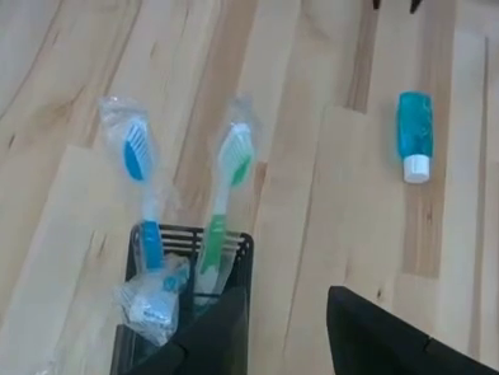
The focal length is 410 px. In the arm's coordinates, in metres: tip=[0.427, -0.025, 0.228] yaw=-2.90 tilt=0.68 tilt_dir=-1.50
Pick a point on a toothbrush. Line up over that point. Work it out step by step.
Toothbrush: at (140, 164)
Where the gripper would land: (228, 346)
Gap right in the picture ≈ -0.055 m
Gap up in the picture ≈ 0.074 m
Picture right, in the arm's axes = (cos(yaw), sin(yaw)) = (cos(-2.90), sin(-2.90)) = (-0.971, -0.239)
Picture up, in the arm's axes = (-sin(yaw), cos(yaw)) = (0.239, -0.971)
Move = gap right · picture right + gap up · picture up = -0.055 · (-0.971, -0.239) + 0.074 · (0.239, -0.971) = (0.071, -0.059) m
Goal = tip + move = (0.427, -0.025) + (0.071, -0.059) = (0.498, -0.084) m
Distance to move = √(0.071² + (-0.059)²) = 0.092 m
Lined up before the move (within 0.02 m)? 0.092 ≥ 0.02, so no
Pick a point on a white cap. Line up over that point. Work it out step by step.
White cap: at (417, 163)
Where the gripper would land: (228, 346)
Gap right in the picture ≈ 0.173 m
Gap up in the picture ≈ 0.166 m
Picture right, in the arm's axes = (cos(yaw), sin(yaw)) = (cos(-2.90), sin(-2.90)) = (-0.971, -0.239)
Picture up, in the arm's axes = (-sin(yaw), cos(yaw)) = (0.239, -0.971)
Move = gap right · picture right + gap up · picture up = 0.173 · (-0.971, -0.239) + 0.166 · (0.239, -0.971) = (-0.128, -0.203) m
Goal = tip + move = (0.427, -0.025) + (-0.128, -0.203) = (0.299, -0.228) m
Distance to move = √((-0.128)² + (-0.203)²) = 0.240 m
Lined up before the move (within 0.02 m)? 0.240 ≥ 0.02, so no
